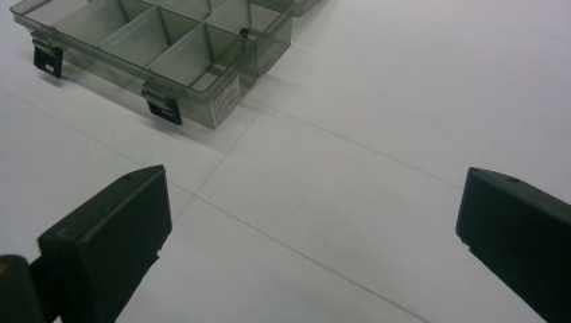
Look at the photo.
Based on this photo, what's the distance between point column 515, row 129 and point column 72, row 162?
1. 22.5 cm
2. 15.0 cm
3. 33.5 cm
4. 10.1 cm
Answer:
3
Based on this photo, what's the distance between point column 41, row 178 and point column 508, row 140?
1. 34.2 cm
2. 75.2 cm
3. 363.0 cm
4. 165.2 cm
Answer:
1
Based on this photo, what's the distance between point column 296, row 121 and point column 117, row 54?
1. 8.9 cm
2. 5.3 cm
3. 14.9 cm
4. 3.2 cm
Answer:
3
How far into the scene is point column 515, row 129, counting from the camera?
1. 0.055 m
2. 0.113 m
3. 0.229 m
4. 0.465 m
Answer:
3
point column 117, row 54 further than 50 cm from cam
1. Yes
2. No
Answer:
2
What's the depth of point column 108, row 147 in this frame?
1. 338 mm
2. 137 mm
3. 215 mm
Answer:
3
